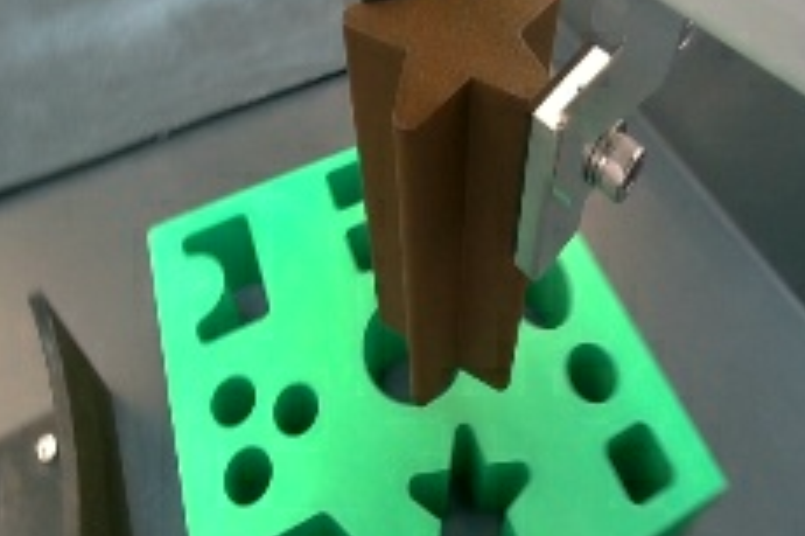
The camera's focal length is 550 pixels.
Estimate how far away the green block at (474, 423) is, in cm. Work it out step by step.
Real size: about 24.0 cm
Edge pixels: (178, 465), (674, 395)
Apparent size = sqrt((674 - 178)^2 + (465 - 395)^2) = 501 px
Depth = focal length * real size / apparent size = 550 * 24.0 / 501 = 26.3 cm
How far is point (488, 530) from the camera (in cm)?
28.6
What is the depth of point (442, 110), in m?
0.12
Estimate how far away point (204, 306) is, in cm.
29.3
